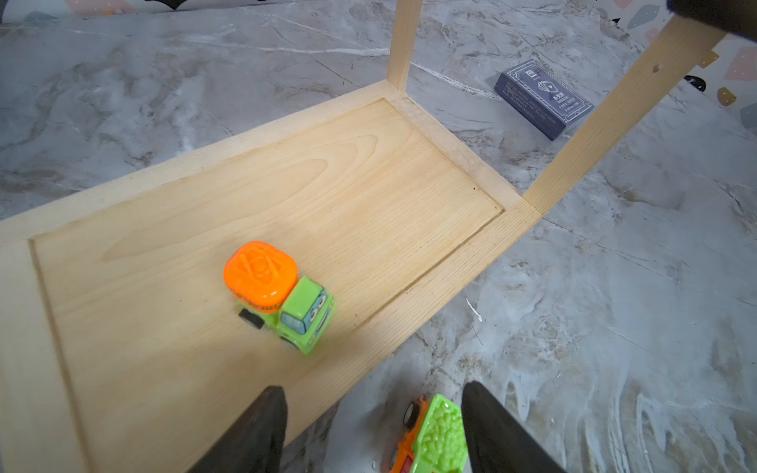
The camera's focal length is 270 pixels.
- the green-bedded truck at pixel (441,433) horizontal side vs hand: Right.
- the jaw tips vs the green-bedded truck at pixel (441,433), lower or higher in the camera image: Higher.
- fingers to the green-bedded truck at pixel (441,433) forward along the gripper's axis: 0.6 in.
